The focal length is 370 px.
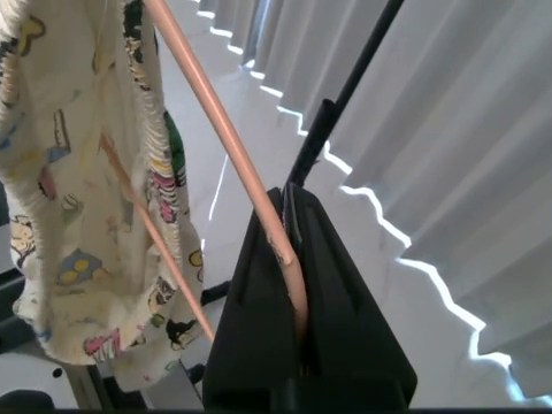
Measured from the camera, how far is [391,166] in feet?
5.302

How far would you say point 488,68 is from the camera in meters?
1.161

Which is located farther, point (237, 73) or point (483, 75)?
point (237, 73)

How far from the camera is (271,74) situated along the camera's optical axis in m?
1.945

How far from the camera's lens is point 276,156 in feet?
5.574

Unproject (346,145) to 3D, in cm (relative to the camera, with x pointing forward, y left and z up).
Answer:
(175.8, -32.7, 28.7)

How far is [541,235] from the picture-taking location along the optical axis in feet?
3.874

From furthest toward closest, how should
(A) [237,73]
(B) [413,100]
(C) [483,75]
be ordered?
(A) [237,73]
(B) [413,100]
(C) [483,75]

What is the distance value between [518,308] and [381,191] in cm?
67.5

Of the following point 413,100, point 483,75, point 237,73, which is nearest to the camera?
point 483,75

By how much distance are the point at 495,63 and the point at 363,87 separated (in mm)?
514

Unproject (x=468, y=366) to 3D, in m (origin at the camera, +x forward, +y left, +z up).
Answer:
(1.330, -0.671, -0.556)

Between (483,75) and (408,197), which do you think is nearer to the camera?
(483,75)

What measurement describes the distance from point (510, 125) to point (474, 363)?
82.0 cm

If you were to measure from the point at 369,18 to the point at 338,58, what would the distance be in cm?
20.5

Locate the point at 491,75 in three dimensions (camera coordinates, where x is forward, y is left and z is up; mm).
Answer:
(1161, -653, 400)

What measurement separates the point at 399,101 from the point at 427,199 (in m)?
0.395

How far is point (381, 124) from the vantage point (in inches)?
59.17

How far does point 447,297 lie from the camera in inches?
58.43

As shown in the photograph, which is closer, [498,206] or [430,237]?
[498,206]

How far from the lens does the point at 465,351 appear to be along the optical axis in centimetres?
136.5

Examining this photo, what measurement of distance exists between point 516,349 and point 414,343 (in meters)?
0.353

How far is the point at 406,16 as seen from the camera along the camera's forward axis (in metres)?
1.313
